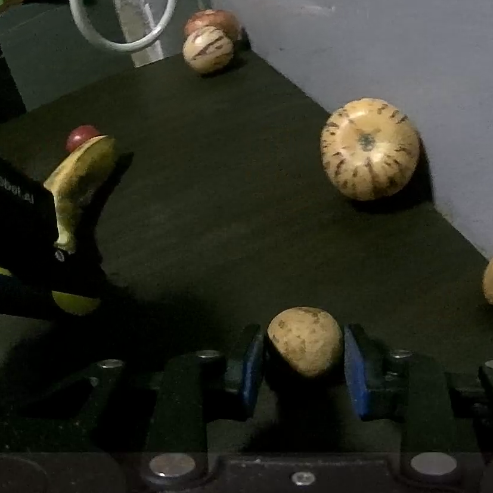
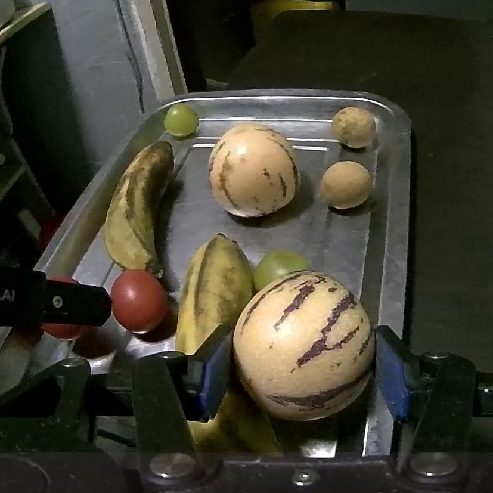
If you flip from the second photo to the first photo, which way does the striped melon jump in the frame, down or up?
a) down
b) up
b) up
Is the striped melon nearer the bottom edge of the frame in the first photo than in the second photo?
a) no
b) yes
a) no
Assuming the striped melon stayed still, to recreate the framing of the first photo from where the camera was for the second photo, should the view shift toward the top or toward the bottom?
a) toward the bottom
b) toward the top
a) toward the bottom
